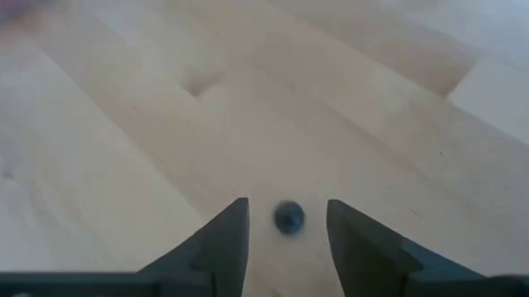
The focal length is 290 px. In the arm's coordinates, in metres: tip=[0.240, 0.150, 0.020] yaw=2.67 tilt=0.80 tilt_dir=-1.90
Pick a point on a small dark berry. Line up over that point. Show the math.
Small dark berry: pixel (290, 217)
Where the gripper would land: (299, 233)
Offset right in the picture ≈ -0.004 m
Offset up in the picture ≈ 0.008 m
Picture right, in the arm's axes = (cos(yaw), sin(yaw)) = (cos(2.67), sin(2.67)) = (-0.891, 0.454)
Picture up, in the arm's axes = (-sin(yaw), cos(yaw)) = (-0.454, -0.891)
Move = offset right · picture right + offset up · picture up = -0.004 · (-0.891, 0.454) + 0.008 · (-0.454, -0.891) = (0.000, -0.009) m
Target = tip + move = (0.240, 0.150) + (0.000, -0.009) = (0.240, 0.141) m
Length of the move = √(0.000² + (-0.009)²) = 0.009 m
Lined up before moving (within 0.02 m)? 0.009 < 0.02, so yes
